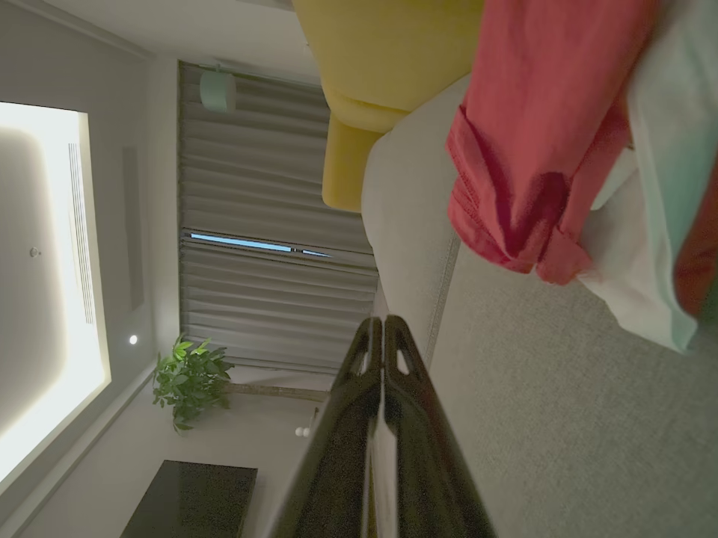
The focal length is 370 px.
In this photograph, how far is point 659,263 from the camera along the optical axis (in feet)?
0.33

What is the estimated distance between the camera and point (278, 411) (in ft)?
11.39

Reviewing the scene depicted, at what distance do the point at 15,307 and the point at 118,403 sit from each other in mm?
1463

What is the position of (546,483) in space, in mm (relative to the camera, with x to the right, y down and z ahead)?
(96, 110, 174)

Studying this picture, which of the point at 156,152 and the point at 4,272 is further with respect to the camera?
the point at 156,152

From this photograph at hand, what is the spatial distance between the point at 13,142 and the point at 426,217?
2549 mm

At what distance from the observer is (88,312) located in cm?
279.4

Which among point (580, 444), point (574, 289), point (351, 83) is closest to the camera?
point (580, 444)

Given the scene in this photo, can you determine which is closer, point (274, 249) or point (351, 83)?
point (351, 83)

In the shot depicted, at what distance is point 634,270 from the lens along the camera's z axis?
0.13 m

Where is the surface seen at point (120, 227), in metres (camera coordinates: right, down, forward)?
(-2.000, -0.344, 3.214)

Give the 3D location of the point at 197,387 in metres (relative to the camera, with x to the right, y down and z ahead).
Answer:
(-1.438, 1.061, 3.295)

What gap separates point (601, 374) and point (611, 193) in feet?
0.26

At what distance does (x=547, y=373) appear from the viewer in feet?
0.63

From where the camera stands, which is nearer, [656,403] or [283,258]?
[656,403]

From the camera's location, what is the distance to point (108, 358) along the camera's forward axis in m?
2.96

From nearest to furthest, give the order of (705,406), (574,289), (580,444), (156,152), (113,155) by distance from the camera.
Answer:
(705,406)
(580,444)
(574,289)
(113,155)
(156,152)

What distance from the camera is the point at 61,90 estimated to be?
2414 mm

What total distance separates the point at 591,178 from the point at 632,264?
3.5cm

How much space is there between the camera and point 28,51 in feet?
6.98

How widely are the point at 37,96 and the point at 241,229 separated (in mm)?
1763

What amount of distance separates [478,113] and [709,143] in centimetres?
11.9

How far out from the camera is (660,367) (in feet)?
0.42
